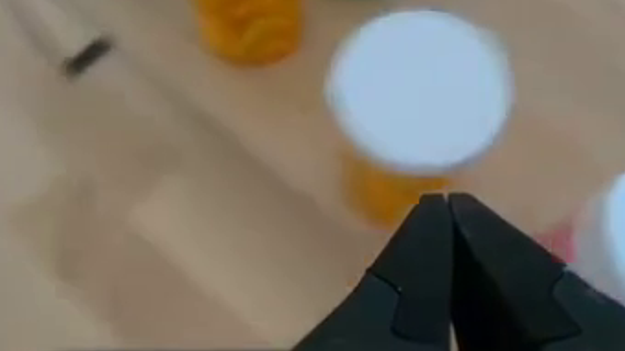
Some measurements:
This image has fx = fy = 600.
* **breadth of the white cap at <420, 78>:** 4.7 cm.
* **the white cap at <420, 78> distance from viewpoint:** 15.2 cm.
